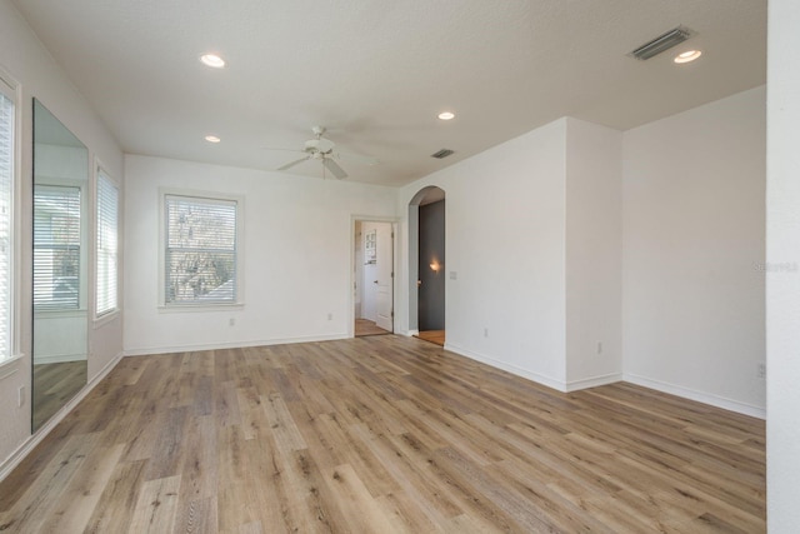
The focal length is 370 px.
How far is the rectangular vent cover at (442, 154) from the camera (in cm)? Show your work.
Edge pixels: (433, 158), (451, 149)
Physical size ≈ 27.7 cm
Size in the image = √((451 − 433)² + (158 − 149)²) = 20 px
Distance from the camera = focal length × physical size ÷ size in the image = 370 × 27.7 ÷ 20 = 512.5 cm
